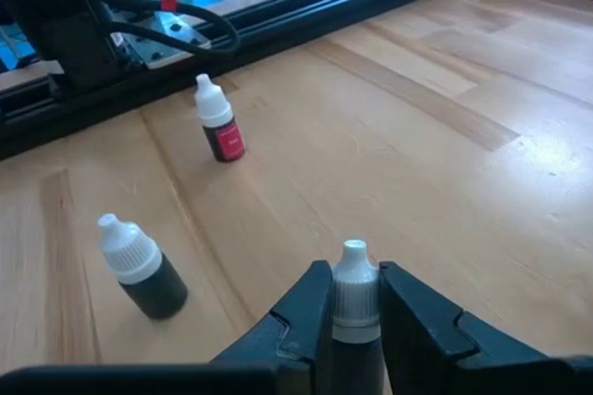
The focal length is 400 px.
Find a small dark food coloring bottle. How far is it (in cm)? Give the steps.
Location: (138, 264)
Endpoints: (118, 280), (159, 249)
Apparent size = sqrt((159 - 118)^2 + (280 - 249)^2) = 51 px
True size: about 1.8 cm
Depth = focal length * true size / apparent size = 400 * 1.8 / 51 = 14.1 cm
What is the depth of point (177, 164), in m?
0.234
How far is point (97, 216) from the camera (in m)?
0.210
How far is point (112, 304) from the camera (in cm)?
16.6
